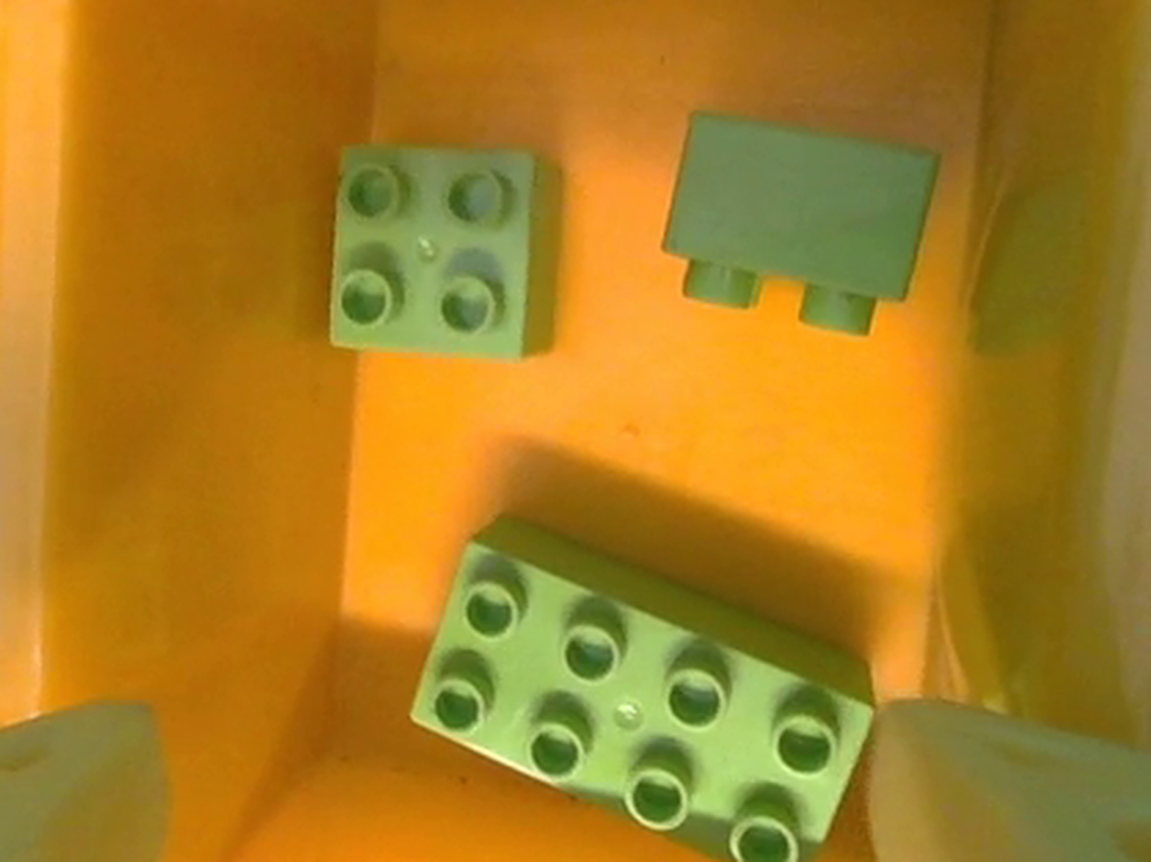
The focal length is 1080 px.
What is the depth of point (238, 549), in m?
0.16
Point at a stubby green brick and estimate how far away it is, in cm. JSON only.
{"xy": [775, 202], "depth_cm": 13.9}
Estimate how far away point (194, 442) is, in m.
0.14
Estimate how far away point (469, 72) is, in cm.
18.0
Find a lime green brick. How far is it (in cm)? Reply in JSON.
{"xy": [645, 698], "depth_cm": 15.7}
